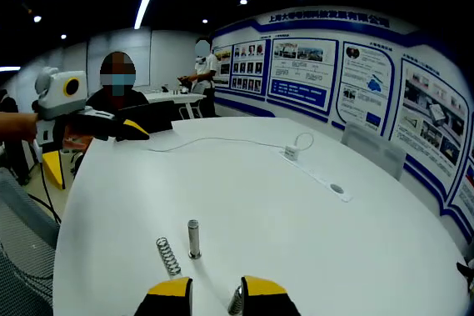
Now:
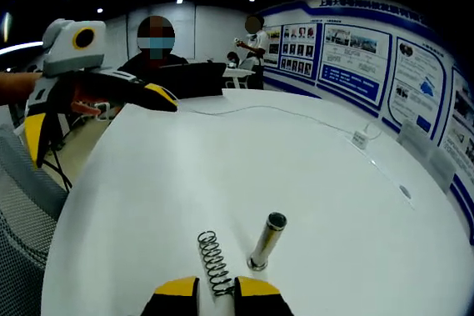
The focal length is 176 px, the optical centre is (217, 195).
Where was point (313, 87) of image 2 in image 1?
[263, 103]
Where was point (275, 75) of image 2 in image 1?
[226, 95]
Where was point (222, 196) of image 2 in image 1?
[172, 216]
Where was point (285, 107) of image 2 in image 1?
[227, 134]
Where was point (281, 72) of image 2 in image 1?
[233, 92]
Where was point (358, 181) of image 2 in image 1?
[283, 189]
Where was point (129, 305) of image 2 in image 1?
[122, 289]
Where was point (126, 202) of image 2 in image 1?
[108, 227]
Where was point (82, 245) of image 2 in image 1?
[82, 259]
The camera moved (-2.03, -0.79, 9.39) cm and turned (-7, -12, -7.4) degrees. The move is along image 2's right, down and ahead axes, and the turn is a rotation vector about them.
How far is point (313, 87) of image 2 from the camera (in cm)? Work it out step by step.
In image 1: (263, 103)
Lens distortion: too large to triangulate
Depth ≈ 213.7 cm
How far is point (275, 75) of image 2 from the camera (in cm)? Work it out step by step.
In image 1: (226, 95)
Lens distortion: too large to triangulate
Depth ≈ 298.8 cm
